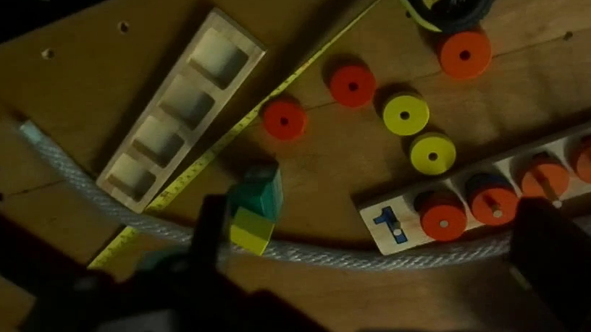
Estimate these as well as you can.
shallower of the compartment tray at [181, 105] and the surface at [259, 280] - the compartment tray at [181, 105]
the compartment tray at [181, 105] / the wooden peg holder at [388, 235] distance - 0.223 m
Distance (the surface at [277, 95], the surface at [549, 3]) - 0.218 m
